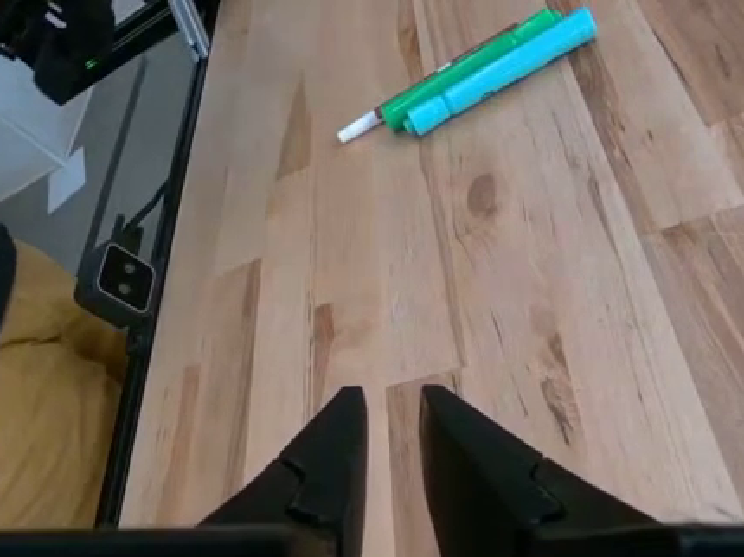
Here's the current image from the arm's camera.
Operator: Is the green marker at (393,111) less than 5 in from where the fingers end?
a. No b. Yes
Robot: a.
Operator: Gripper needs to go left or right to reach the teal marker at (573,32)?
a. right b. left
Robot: a.
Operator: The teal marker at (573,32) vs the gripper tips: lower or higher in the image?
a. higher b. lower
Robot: a.
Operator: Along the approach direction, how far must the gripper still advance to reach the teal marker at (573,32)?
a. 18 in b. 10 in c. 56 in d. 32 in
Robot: b.
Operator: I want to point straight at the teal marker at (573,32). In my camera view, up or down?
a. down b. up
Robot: b.
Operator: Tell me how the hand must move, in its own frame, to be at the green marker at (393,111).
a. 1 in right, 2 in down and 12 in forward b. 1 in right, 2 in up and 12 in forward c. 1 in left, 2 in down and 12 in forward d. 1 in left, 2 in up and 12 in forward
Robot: b.
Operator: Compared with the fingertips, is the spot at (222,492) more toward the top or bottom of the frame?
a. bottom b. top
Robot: a.
